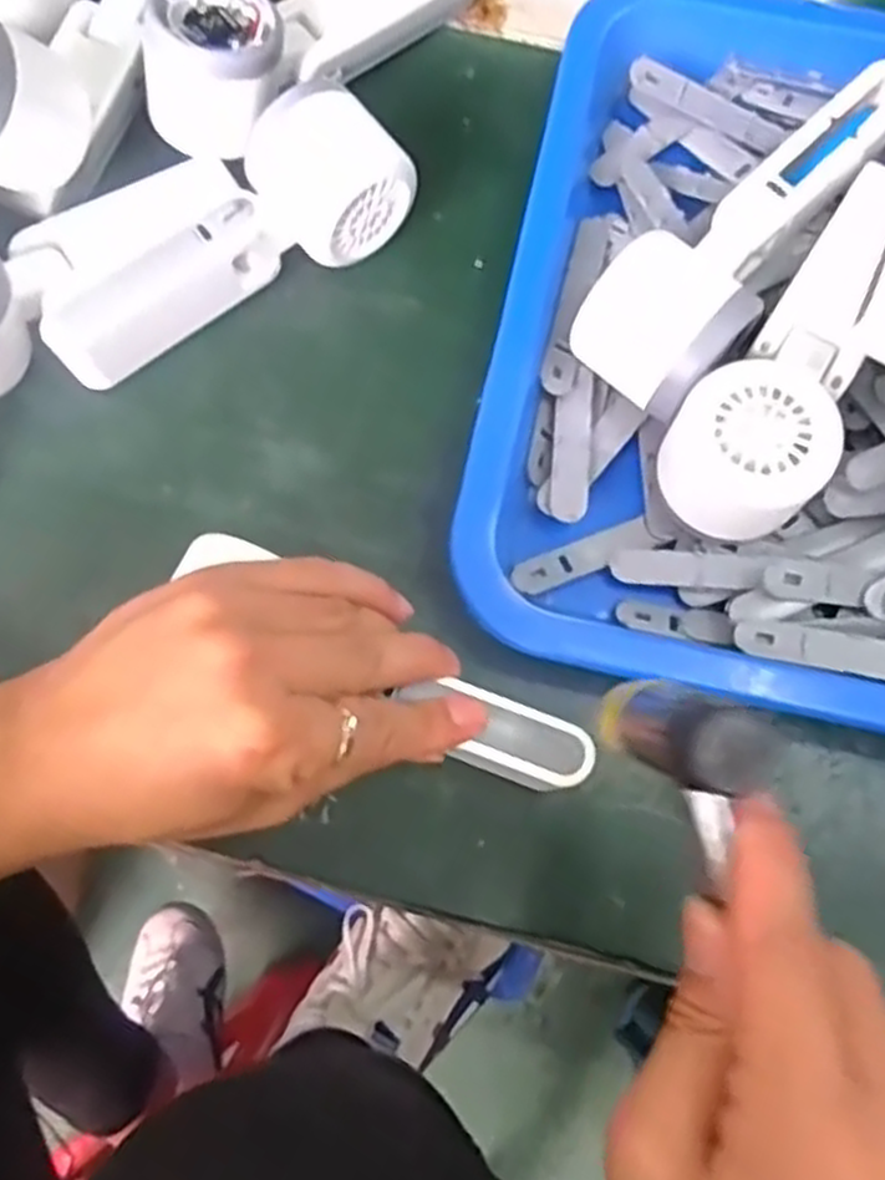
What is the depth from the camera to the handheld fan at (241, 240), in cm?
38.4
